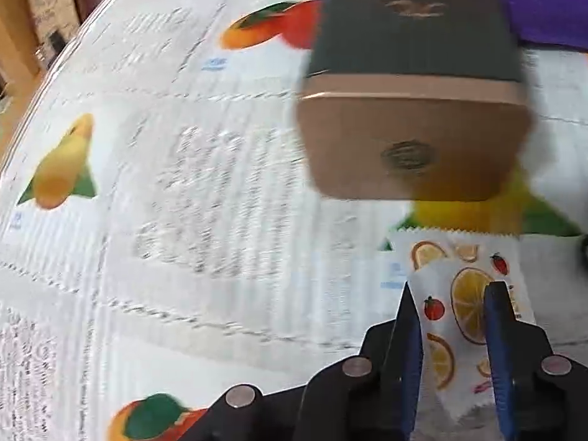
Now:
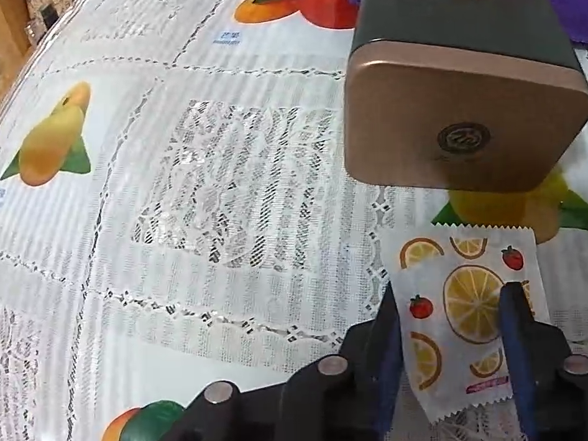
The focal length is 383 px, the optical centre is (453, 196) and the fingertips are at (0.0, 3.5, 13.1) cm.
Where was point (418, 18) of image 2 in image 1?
[361, 46]
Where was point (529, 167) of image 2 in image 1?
[481, 178]
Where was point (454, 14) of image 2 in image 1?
[397, 38]
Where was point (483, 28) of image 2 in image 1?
[426, 49]
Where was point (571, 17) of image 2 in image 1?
[541, 19]
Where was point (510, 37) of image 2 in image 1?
[452, 55]
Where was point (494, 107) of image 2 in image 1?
[435, 126]
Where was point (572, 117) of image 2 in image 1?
[514, 129]
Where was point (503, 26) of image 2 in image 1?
[447, 44]
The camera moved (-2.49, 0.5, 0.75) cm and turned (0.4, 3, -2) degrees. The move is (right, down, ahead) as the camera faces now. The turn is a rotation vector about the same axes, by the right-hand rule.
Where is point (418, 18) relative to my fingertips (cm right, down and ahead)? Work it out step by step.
Match in image 1: (361, 46)
Lens distortion: large, but it mostly cancels out here
Corrected for the turn = (361, 46) rotated by (-0.4, -3, 2) degrees = (345, 44)
Disparity in x = 345 - 418 = -73 px
Pixels from centre = 345 - 453 = -108 px
Depth = (focal length × move right - pixels from centre × move ahead) / disparity = (383 × (-2.49) - (-108) × 0.75) / (-73) = (-953.67 - (-81)) / (-73) = -872.67 / (-73) = 12.0 cm
Right of the camera ≈ -1.2 cm
Down from the camera ≈ -6.0 cm
Offset = (right, down, depth) - fingertips = (-1.2, -6.0, 12.0) - (0.0, 3.5, 13.1) = (-1.2, -9.5, -1.1) cm
If I closed now, would that point be between the fingertips? no
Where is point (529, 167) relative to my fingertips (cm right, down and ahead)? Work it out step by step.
Match in image 1: (481, 178)
Lens distortion: small
Corrected for the turn = (481, 178) rotated by (-0.4, -3, 2) degrees = (461, 181)
Disparity in x = 461 - 529 = -68 px
Pixels from centre = 461 - 453 = 8 px
Depth = (focal length × move right - pixels from centre × move ahead) / disparity = (383 × (-2.49) - 8 × 0.75) / (-68) = (-953.67 - 6) / (-68) = -959.67 / (-68) = 14.1 cm
Right of the camera = (x - centre x) × depth / focal length = (529 - 453) × 14.1 / 383 = 2.8 cm
Down from the camera = (y - centre y) × depth / focal length = (167 - 196) × 14.1 / 383 = -1.1 cm
Offset = (right, down, depth) - fingertips = (2.8, -1.1, 14.1) - (0.0, 3.5, 13.1) = (2.8, -4.6, 1.0) cm
If I closed now, would that point be between the fingertips? no
